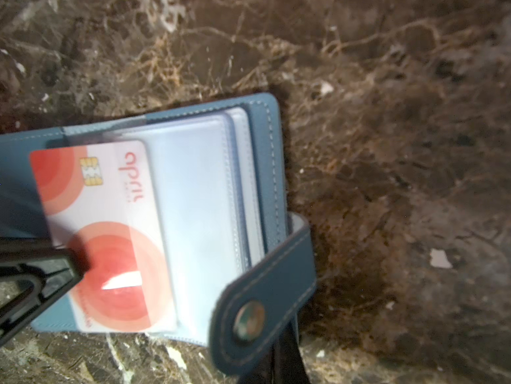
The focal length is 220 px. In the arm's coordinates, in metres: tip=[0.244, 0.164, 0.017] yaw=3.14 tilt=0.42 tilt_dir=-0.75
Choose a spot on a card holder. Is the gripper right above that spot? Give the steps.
Card holder: at (265, 142)
Spot straight below the gripper: (273, 309)
Offset right in the image ≈ 0.000 m
Offset up in the image ≈ 0.069 m
Image right, in the arm's axes = (cos(yaw), sin(yaw)) = (cos(3.14), sin(3.14)) = (-1.000, 0.002)
Image up, in the arm's axes = (-sin(yaw), cos(yaw)) = (-0.002, -1.000)
Move = offset right × image right + offset up × image up = 0.000 × (-1.000, 0.002) + 0.069 × (-0.002, -1.000) = (0.000, -0.069) m
Goal = tip + move = (0.244, 0.164) + (0.000, -0.069) = (0.244, 0.095) m
Distance to move = √(0.000² + (-0.069)²) = 0.069 m
Lined up (within 0.02 m)? 0.069 ≥ 0.02, so no
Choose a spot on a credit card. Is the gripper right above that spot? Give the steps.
Credit card: at (104, 227)
Spot straight below the gripper: (273, 309)
Offset right in the image ≈ -0.074 m
Offset up in the image ≈ 0.035 m
Image right, in the arm's axes = (cos(yaw), sin(yaw)) = (cos(3.14), sin(3.14)) = (-1.000, 0.002)
Image up, in the arm's axes = (-sin(yaw), cos(yaw)) = (-0.002, -1.000)
Move = offset right × image right + offset up × image up = -0.074 × (-1.000, 0.002) + 0.035 × (-0.002, -1.000) = (0.074, -0.035) m
Goal = tip + move = (0.244, 0.164) + (0.074, -0.035) = (0.318, 0.129) m
Distance to move = √(0.074² + (-0.035)²) = 0.082 m
Lined up (within 0.02 m)? 0.082 ≥ 0.02, so no
